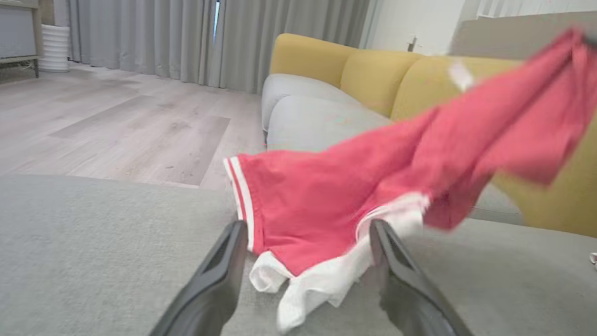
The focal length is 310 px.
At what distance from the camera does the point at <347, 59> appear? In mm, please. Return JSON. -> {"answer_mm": 2644}
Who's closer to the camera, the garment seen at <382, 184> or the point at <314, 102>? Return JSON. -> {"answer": "garment seen at <382, 184>"}
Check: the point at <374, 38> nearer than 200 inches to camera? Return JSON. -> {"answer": true}
